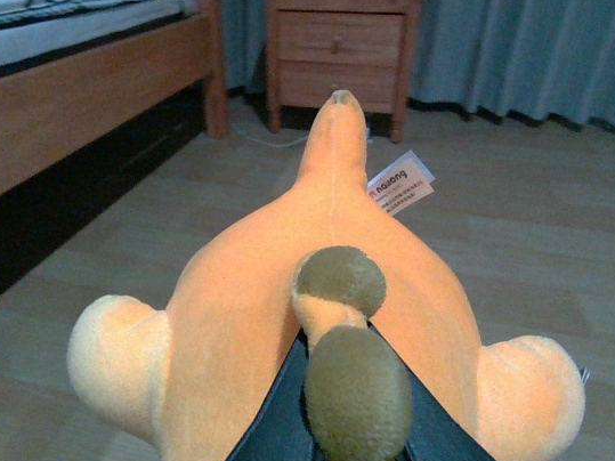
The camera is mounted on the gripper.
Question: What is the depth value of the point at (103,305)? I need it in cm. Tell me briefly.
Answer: Roughly 17.0 centimeters.

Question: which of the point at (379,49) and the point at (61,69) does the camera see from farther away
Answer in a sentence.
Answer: The point at (379,49) lies farther out.

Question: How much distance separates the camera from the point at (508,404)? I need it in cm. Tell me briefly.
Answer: About 13.8 centimeters from the camera.

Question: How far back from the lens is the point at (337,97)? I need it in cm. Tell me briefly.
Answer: Roughly 24.6 centimeters.

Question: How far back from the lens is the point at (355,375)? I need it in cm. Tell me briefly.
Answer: Maybe 6.6 centimeters.

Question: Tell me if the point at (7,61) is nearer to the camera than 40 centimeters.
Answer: No.

